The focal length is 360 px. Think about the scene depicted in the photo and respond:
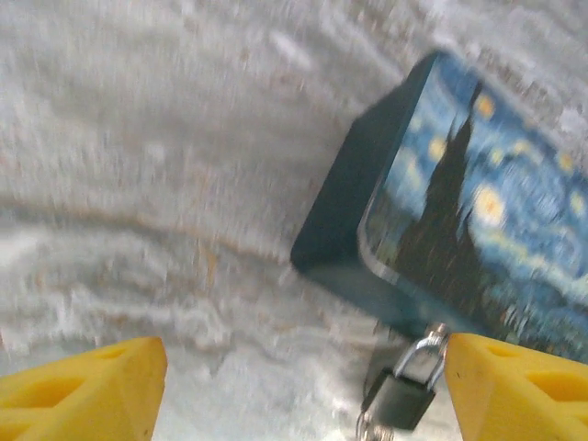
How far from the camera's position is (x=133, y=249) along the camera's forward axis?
6.84 inches

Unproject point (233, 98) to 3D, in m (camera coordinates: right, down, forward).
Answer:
(-0.038, -0.072, 0.212)

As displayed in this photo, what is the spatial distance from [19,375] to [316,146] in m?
0.190

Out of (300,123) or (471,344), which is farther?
(300,123)

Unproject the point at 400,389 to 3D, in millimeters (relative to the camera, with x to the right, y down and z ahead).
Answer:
(55, 90, 193)

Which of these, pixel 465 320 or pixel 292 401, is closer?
pixel 465 320

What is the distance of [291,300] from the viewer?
7.99 inches

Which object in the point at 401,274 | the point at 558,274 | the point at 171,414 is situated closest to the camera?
the point at 401,274

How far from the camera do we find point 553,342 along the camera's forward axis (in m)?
0.177

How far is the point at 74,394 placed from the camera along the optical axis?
0.063 metres

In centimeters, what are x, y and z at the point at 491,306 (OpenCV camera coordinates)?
(8.8, 3.9, 16.3)

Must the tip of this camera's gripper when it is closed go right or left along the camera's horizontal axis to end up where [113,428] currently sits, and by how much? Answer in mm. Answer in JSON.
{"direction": "left", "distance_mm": 38}

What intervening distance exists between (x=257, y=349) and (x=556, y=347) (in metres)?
0.150

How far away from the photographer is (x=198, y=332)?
179mm

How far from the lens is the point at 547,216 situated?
0.637 feet

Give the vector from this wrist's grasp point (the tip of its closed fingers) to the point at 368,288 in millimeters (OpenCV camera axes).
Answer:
(31, -4, 73)

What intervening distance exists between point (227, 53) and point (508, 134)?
0.167 m

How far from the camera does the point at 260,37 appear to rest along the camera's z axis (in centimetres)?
22.8

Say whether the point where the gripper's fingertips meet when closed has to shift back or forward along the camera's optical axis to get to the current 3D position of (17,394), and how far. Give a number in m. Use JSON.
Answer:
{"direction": "back", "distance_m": 0.028}

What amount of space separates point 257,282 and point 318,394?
0.071m

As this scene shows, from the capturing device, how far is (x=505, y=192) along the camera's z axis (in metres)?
0.182

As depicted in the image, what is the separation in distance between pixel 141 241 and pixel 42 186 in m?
0.049

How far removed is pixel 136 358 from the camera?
0.260 ft

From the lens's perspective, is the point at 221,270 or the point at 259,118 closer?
the point at 221,270

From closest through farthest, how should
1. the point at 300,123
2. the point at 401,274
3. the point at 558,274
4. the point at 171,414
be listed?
the point at 401,274, the point at 171,414, the point at 558,274, the point at 300,123

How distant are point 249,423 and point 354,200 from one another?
12.3 centimetres

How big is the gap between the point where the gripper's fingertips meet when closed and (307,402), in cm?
12.1
